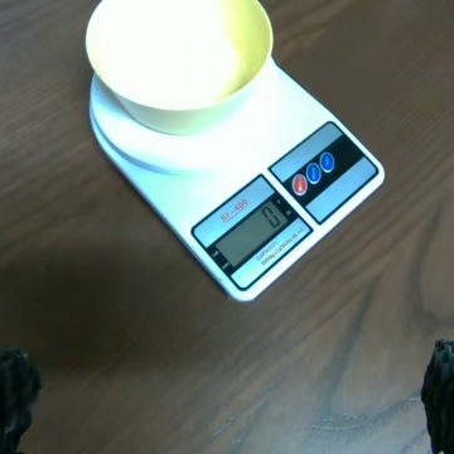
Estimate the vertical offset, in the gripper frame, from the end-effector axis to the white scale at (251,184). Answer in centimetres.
down 2.8 cm
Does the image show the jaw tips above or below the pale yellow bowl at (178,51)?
below
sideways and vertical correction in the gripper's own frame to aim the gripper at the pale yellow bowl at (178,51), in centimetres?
left 4.1 cm and up 5.7 cm
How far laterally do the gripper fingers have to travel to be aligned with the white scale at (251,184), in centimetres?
right 1.2 cm
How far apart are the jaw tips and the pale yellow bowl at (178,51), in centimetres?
26.4 cm
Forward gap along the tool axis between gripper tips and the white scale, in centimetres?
20.4 cm
